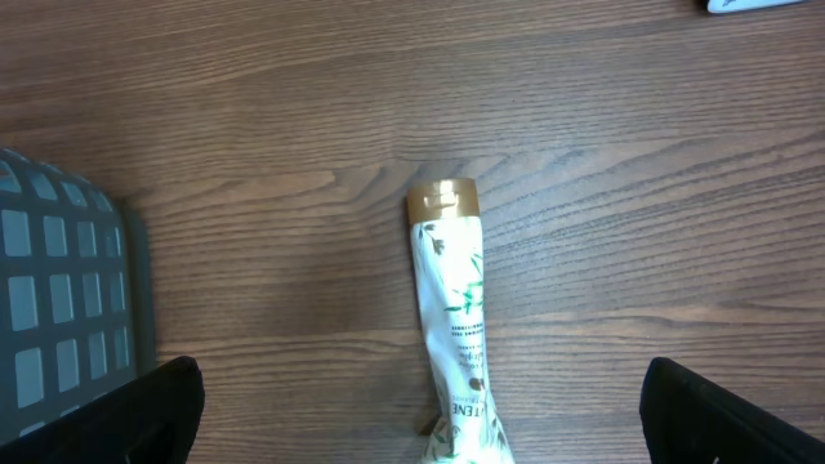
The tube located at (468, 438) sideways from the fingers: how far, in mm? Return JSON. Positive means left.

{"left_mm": -33}

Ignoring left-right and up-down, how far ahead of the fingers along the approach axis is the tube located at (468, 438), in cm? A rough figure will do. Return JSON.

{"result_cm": 10}

